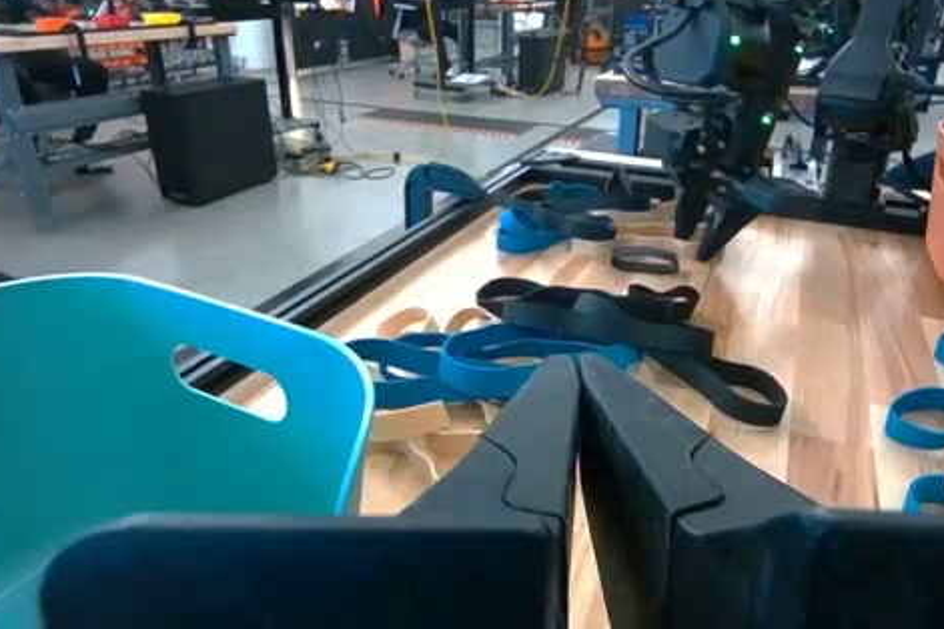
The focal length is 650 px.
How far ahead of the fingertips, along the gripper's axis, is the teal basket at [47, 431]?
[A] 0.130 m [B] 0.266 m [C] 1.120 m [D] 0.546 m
[A]
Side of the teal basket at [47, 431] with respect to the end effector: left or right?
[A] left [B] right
[A]
